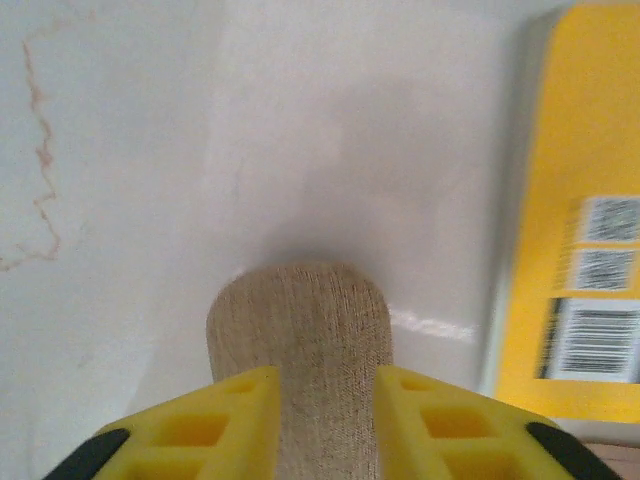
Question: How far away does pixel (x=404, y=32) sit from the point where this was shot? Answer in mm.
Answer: 128 mm

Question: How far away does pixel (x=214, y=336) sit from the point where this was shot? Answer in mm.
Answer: 140 mm

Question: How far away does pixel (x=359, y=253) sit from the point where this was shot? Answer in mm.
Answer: 152 mm

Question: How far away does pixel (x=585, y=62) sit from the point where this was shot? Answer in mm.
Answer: 110 mm

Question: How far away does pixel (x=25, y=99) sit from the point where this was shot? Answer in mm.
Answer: 150 mm

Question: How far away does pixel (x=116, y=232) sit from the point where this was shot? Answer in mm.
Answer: 162 mm

